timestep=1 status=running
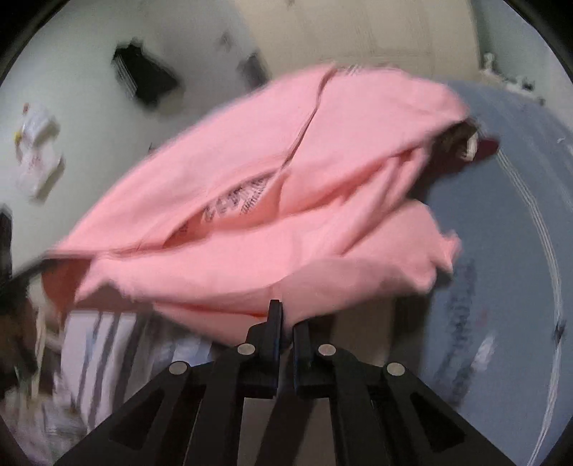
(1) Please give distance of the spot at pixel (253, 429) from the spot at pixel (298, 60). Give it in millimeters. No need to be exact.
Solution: About 1782 mm.
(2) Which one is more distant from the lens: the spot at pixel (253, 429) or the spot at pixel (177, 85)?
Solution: The spot at pixel (177, 85).
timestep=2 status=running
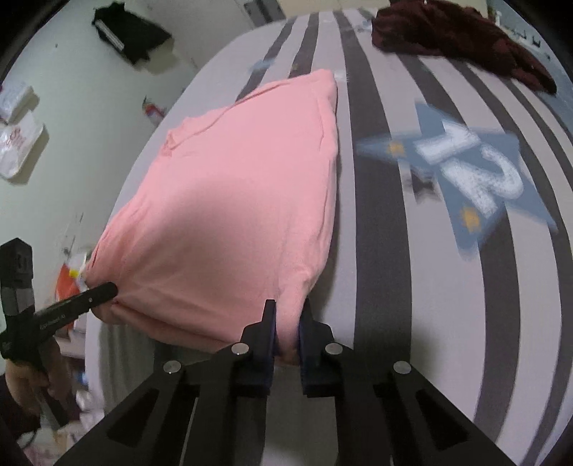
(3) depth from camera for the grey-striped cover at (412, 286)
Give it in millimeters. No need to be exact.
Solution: About 123 mm.
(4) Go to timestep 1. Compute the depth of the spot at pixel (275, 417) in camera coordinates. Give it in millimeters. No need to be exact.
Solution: About 180 mm.
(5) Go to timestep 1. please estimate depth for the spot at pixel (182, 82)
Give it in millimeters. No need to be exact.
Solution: About 1800 mm.
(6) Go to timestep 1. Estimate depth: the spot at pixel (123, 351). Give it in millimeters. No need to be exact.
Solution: About 290 mm.
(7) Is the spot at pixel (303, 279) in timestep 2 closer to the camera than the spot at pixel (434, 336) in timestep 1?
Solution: Yes.
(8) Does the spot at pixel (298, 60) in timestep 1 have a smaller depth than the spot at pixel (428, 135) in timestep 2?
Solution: No.
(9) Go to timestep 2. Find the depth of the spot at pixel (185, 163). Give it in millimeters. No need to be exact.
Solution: About 249 mm.
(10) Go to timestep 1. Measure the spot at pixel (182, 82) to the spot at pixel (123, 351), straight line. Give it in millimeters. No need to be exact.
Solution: About 2707 mm.
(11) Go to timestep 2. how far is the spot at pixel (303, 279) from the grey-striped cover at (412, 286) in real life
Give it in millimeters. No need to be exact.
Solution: About 72 mm.
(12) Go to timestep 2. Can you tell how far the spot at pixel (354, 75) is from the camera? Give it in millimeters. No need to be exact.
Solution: About 224 mm.
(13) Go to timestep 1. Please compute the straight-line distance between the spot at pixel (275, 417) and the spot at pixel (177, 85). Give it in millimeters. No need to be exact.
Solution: About 2744 mm.
